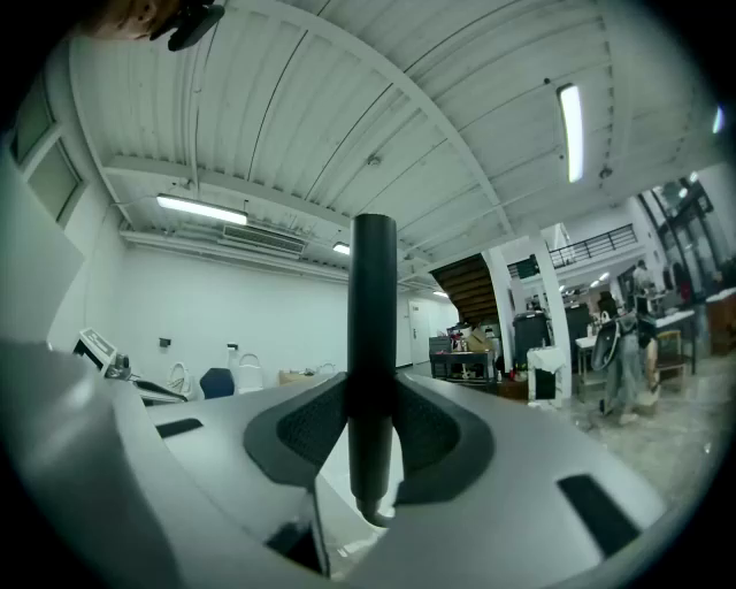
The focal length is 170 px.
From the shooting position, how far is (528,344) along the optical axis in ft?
7.066

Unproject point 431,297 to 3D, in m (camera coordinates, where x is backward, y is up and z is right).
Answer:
(-6.364, -0.225, 2.315)

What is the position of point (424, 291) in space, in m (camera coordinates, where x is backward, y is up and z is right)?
(-6.139, -0.006, 1.968)

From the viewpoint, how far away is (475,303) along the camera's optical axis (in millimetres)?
4226

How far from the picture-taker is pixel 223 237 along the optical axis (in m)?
2.107

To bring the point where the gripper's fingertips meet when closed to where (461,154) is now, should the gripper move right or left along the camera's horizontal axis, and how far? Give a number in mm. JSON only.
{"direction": "right", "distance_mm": 872}

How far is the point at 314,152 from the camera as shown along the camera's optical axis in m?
1.354

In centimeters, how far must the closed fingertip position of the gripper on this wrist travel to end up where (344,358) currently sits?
372.7

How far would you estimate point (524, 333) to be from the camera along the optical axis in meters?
2.233

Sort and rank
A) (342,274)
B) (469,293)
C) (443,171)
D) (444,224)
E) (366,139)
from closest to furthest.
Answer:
1. (366,139)
2. (443,171)
3. (444,224)
4. (342,274)
5. (469,293)

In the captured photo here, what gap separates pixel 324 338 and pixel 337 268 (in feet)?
5.087

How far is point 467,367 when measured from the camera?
2653 millimetres

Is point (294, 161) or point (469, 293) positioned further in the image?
point (469, 293)

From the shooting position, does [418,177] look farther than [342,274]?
No

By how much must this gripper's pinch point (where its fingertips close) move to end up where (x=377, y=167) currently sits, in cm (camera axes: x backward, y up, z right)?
(-147.0, 134.3, 7.9)

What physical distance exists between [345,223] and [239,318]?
2.322 metres

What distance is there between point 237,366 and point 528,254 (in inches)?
411.17

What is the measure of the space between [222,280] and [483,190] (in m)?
4.180

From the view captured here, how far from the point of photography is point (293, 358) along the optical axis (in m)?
2.885

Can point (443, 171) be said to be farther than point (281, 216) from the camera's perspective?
No

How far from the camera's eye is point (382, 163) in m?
1.537

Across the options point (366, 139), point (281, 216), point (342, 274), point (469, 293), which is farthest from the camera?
point (469, 293)

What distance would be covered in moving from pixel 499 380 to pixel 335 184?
3687 mm

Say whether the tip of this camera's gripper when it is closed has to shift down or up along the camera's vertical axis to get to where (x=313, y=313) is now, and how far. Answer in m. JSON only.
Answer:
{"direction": "down", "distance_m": 0.390}

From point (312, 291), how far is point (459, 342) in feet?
9.907

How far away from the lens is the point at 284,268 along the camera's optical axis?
10.162 feet

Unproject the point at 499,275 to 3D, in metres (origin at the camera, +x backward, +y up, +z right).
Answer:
(-3.138, 0.334, 2.698)
